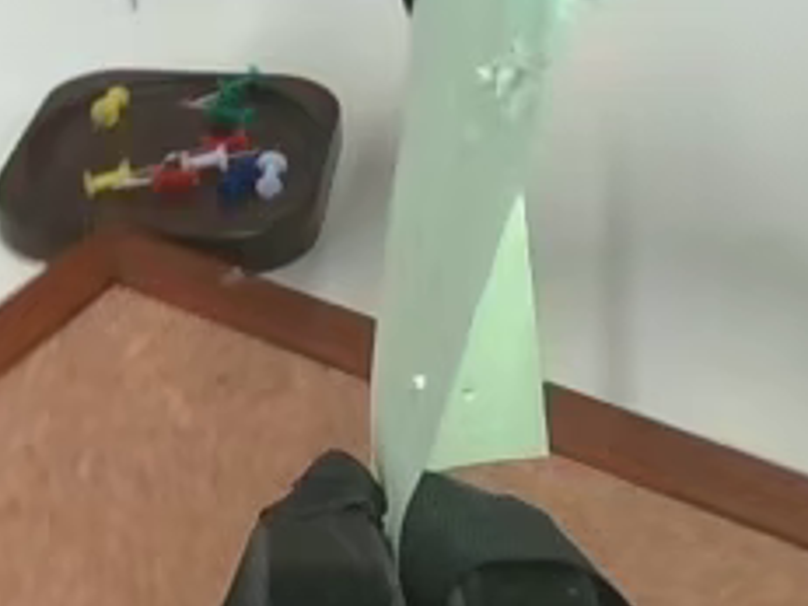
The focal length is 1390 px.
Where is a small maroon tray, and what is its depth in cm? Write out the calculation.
Pixel: (64, 197)
Endpoints: (9, 160), (331, 176)
Size in pixels = √((331 − 9)² + (176 − 160)²) = 322 px
Actual size ≈ 8.7 cm
Distance from the camera = focal length × actual size / size in pixels = 1390 × 8.7 / 322 = 37.6 cm
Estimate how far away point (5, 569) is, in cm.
25.8
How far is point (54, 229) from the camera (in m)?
0.345
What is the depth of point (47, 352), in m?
0.308
